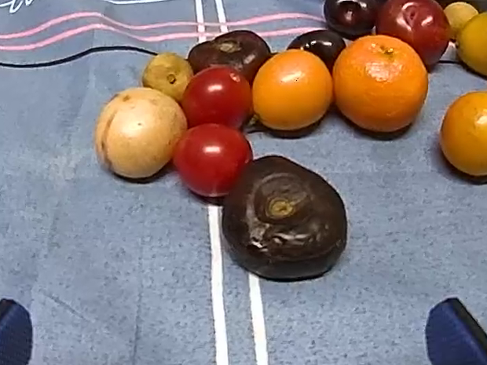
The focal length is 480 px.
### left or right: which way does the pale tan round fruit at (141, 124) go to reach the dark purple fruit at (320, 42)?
Right.

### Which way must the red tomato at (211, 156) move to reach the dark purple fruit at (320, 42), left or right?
Right.

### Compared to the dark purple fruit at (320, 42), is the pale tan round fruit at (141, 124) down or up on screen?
Down.

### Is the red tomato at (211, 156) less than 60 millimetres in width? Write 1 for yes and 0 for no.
1

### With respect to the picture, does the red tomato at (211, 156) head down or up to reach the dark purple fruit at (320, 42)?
Up.

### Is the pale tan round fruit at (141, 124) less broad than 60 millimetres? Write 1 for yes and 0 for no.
1

